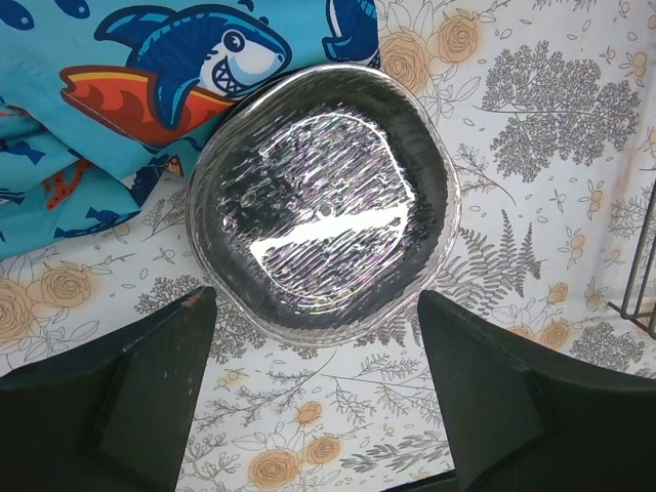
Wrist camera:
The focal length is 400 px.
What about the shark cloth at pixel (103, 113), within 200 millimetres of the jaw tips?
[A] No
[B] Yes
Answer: [B] Yes
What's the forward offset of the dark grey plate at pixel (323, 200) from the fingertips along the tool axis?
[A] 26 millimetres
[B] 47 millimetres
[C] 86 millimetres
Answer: [C] 86 millimetres
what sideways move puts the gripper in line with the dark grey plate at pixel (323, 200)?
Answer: right 3 millimetres
